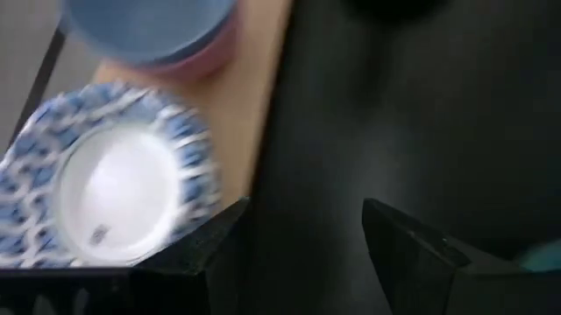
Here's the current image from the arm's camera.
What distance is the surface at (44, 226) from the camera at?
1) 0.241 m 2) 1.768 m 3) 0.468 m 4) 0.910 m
1) 0.241 m

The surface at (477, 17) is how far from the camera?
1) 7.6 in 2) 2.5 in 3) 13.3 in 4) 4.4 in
3) 13.3 in

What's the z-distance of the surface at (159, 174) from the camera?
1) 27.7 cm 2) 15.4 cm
1) 27.7 cm

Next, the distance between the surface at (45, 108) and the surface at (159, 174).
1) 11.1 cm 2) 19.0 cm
1) 11.1 cm

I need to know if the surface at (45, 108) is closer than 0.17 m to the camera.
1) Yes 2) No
2) No

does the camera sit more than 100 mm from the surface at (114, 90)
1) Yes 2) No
1) Yes

